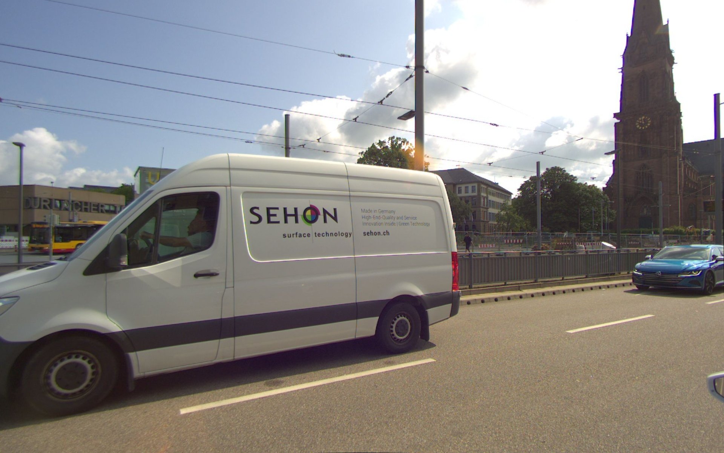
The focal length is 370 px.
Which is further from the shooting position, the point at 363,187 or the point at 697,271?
the point at 697,271

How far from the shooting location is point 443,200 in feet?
19.1

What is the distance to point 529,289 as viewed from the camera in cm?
1081

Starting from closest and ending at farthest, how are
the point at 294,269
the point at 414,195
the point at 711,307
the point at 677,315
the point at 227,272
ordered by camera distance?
the point at 227,272, the point at 294,269, the point at 414,195, the point at 677,315, the point at 711,307

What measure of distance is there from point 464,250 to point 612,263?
11.5 metres

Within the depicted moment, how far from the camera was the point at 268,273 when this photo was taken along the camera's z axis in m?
4.26

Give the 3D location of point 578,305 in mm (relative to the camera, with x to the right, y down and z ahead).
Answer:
(5068, 1736, 8797)

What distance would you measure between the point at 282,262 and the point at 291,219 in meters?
0.53

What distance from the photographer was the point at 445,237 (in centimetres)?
571

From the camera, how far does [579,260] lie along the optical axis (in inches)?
513

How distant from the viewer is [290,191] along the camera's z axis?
5322mm

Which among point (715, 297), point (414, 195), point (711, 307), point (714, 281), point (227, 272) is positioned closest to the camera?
point (227, 272)

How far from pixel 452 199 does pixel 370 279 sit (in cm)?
200

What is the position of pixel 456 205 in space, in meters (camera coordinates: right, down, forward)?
(1.47, -0.35, 5.92)

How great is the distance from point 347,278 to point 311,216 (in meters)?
0.89

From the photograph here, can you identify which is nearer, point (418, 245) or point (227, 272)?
point (227, 272)

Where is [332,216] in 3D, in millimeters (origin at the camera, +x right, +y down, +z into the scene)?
(-436, -164, 4968)

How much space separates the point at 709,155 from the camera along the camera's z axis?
816 inches

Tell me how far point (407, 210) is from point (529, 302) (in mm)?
5727

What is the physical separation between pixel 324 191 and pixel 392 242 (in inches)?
46.4

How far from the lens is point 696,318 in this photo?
7325mm

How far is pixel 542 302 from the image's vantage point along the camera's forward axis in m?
9.35

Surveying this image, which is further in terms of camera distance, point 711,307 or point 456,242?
point 711,307
